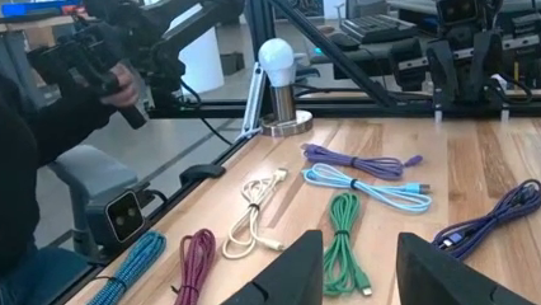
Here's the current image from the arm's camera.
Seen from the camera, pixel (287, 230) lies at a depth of 423mm.
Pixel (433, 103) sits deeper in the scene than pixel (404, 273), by 592mm.
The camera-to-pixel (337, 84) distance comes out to 916mm.
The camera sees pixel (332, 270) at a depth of 343mm.
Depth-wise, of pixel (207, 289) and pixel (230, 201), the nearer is pixel (207, 289).
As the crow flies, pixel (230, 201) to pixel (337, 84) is 503mm.
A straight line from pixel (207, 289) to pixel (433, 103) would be 507mm long.
